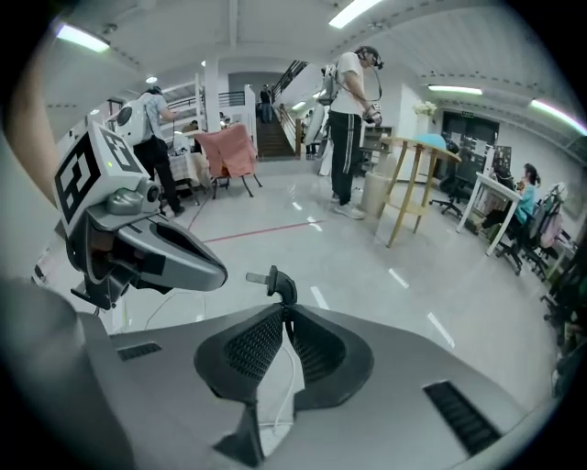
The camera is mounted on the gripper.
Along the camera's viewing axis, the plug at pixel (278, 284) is one hundred five millimetres out.
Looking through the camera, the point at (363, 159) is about two thousand eight hundred eighty-eight millimetres away.
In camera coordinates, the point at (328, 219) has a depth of one thousand two hundred thirty-nine millimetres.
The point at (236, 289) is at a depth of six hundred forty-six millimetres.
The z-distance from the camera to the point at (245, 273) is seven hundred thirty-seven millimetres.
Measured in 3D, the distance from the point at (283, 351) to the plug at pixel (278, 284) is five hundred twelve millimetres.
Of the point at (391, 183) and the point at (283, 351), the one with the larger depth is the point at (391, 183).
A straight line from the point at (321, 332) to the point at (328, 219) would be one thousand two hundred twenty-seven millimetres long.
